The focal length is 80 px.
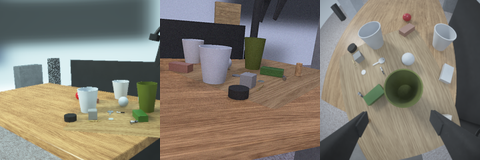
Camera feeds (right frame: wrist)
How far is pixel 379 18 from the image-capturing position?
0.369 meters

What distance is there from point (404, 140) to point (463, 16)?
3.058 ft

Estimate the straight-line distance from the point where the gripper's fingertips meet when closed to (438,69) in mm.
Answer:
243

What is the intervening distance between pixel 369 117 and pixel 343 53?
1.070 feet

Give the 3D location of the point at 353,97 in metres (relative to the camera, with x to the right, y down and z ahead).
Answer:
(-0.179, 0.067, 0.280)

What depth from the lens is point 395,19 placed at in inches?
13.84

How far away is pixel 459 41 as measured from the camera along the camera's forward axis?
0.557 meters

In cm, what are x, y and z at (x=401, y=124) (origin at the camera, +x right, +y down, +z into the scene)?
(0.4, 14.5, 24.4)

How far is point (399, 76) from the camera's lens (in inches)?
7.72

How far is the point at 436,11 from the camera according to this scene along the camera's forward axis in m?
0.352

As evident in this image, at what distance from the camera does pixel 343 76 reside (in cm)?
30.7

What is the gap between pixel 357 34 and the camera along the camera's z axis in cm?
35.7

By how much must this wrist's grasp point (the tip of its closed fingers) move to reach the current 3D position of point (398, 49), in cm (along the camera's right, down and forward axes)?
(-0.3, -16.1, 21.7)

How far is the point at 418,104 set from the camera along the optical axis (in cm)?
25.4

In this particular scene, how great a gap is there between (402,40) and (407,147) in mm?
405

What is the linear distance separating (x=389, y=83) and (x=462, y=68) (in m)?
0.630

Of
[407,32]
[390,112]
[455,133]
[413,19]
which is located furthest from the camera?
[413,19]

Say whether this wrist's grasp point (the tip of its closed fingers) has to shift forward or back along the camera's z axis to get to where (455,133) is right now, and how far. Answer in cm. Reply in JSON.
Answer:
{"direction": "back", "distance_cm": 4.8}

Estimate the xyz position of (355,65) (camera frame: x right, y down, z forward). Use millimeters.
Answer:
(-183, -60, 310)

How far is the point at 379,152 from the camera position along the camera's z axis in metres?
0.223

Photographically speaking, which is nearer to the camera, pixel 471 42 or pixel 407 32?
pixel 407 32

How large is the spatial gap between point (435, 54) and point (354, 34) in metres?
0.417

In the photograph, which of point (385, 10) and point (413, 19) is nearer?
point (413, 19)

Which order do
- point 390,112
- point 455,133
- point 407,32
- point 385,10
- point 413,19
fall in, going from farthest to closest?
point 385,10 > point 413,19 > point 407,32 > point 390,112 > point 455,133

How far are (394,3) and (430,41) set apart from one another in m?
0.411

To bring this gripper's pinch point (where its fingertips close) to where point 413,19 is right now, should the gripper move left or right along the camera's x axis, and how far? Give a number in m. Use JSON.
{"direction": "right", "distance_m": 0.071}
